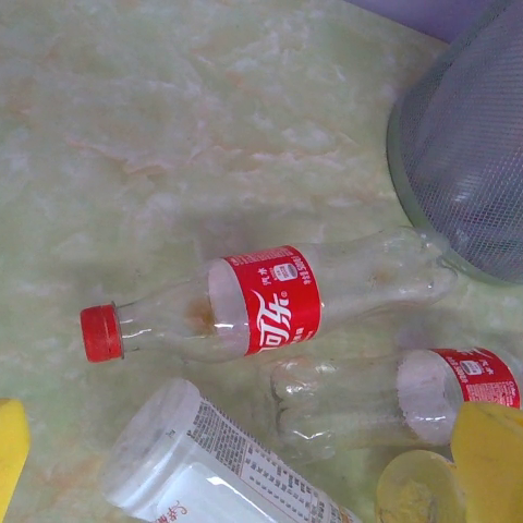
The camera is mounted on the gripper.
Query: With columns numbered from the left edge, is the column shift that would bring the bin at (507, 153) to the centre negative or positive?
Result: negative
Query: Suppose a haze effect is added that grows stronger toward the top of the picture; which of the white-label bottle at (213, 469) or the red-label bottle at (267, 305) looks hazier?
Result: the red-label bottle
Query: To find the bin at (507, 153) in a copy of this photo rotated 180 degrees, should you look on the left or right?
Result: left
